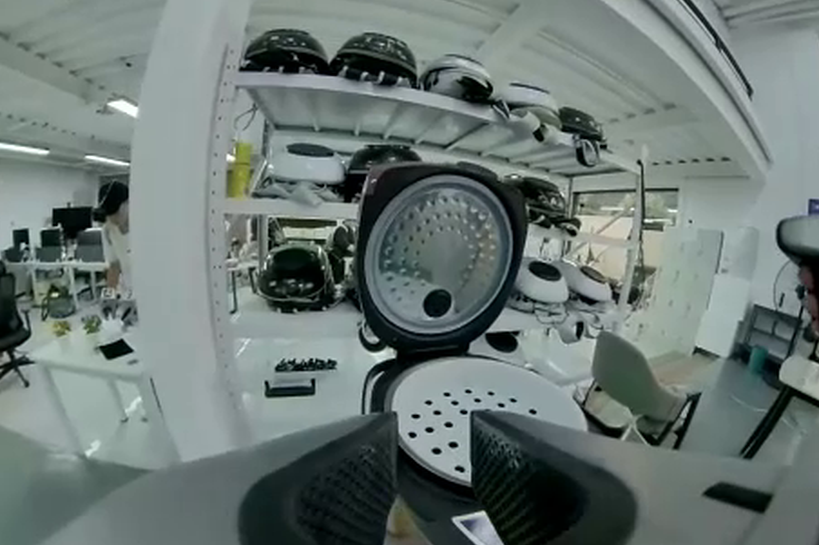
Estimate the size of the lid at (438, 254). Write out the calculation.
Real span ≈ 27.1 cm
Opposite edges: (427, 350), (449, 166)
Apparent span = sqrt((449 - 427)^2 + (350 - 166)^2) = 185 px
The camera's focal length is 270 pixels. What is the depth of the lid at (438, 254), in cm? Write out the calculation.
Depth = focal length * real span / apparent span = 270 * 27.1 / 185 = 39.6 cm
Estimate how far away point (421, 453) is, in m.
0.24
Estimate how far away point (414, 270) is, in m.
0.39
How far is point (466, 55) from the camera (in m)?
1.94
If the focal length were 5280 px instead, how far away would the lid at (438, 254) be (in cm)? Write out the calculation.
Depth = focal length * real span / apparent span = 5280 * 27.1 / 185 = 773.4 cm
